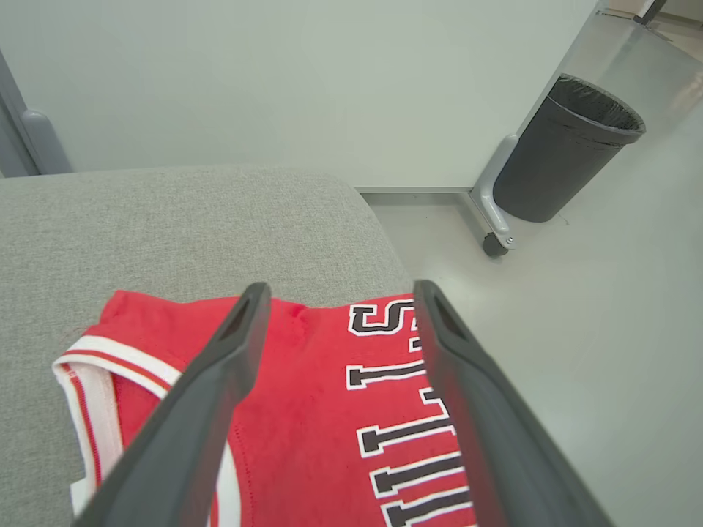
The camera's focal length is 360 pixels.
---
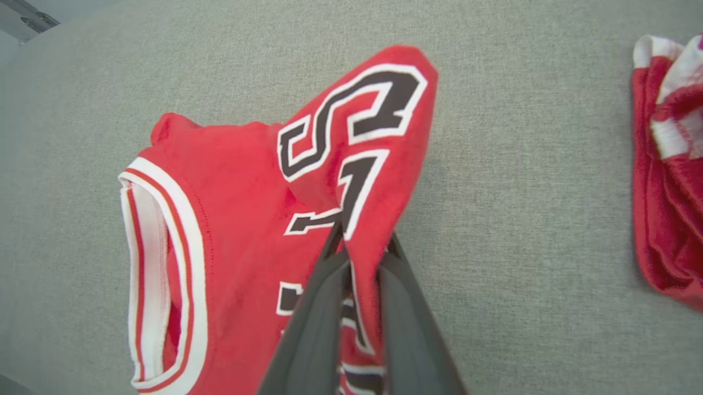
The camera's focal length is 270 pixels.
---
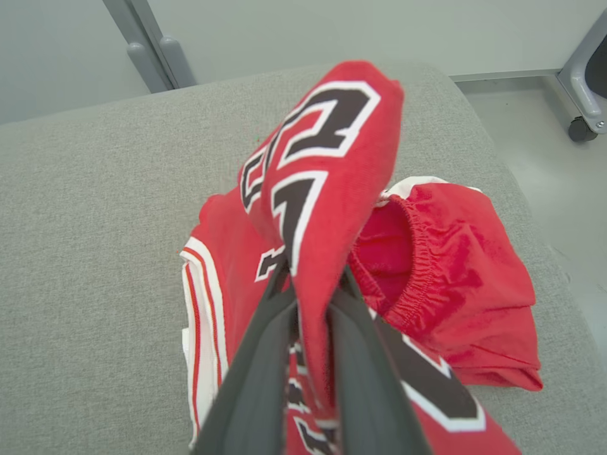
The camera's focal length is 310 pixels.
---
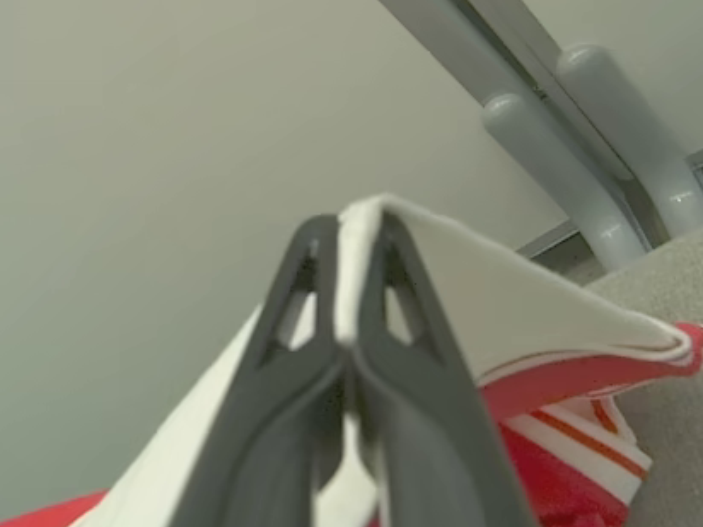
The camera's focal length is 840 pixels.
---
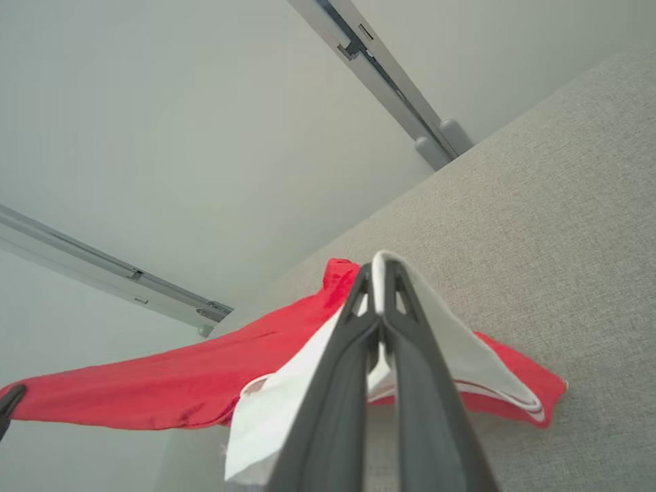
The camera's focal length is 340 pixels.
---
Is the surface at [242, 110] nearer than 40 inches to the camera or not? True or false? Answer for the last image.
True

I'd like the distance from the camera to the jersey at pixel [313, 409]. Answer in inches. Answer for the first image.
The camera sees the jersey at pixel [313, 409] at a depth of 7.3 inches.

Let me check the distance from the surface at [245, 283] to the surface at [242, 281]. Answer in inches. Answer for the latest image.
Straight-line distance, the surface at [245, 283] to the surface at [242, 281]: 0.6 inches.

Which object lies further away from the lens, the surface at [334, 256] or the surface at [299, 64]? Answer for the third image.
Of the surface at [334, 256] and the surface at [299, 64], the camera is farther from the surface at [299, 64].

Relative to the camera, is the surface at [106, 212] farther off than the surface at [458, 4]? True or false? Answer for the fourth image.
True

